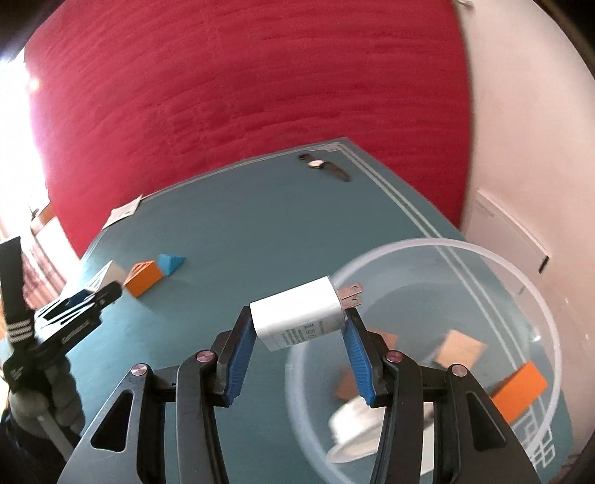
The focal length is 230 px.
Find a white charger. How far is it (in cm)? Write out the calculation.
Location: (302, 313)
Edge pixels: (255, 330), (361, 292)
Size in pixels = sqrt((361 - 255)**2 + (330 - 292)**2) = 113 px
Actual size ~ 5.7 cm
Distance from the camera = focal length * actual size / size in pixels = 230 * 5.7 / 113 = 11.6 cm
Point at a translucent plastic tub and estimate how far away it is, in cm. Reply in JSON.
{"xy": [424, 288], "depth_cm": 19.7}
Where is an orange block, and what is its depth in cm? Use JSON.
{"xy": [143, 274], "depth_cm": 26.3}
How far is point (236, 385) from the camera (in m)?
0.073
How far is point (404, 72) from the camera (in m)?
0.456
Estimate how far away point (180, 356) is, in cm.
19.1
